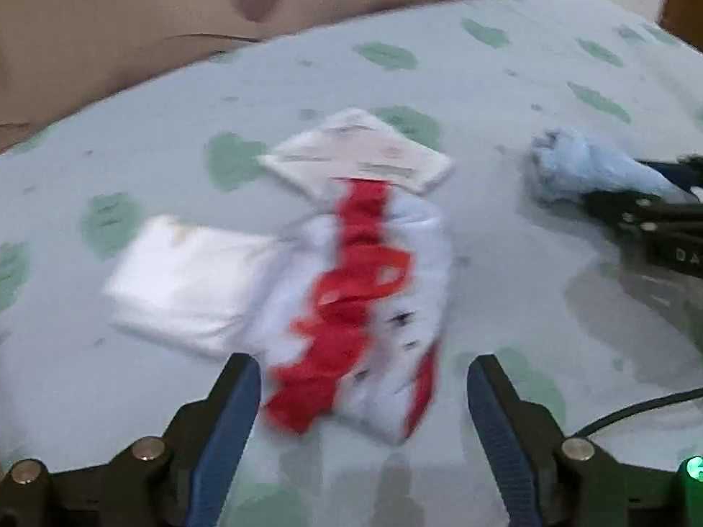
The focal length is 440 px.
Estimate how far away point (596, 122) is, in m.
0.312
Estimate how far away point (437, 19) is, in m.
0.440
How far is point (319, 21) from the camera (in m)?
0.430
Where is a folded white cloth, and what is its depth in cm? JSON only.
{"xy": [191, 284], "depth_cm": 19.7}
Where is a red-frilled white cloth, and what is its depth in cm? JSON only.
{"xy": [362, 299], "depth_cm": 18.6}
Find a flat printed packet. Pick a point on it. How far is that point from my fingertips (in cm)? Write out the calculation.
Where the fingertips would meet: pixel (361, 356), depth ≈ 13.1 cm
Flat printed packet: pixel (362, 159), depth ≈ 27.7 cm
Ahead = object depth - fingertip depth = 27.7 - 13.1 = 14.6 cm
Right of the fingertips ≈ 0.0 cm
Down from the fingertips ≈ -8.7 cm
Straight-line distance = sqrt(ahead^2 + right^2 + down^2) = sqrt(14.6^2 + 0.0^2 + (-8.7)^2) = 17.0 cm
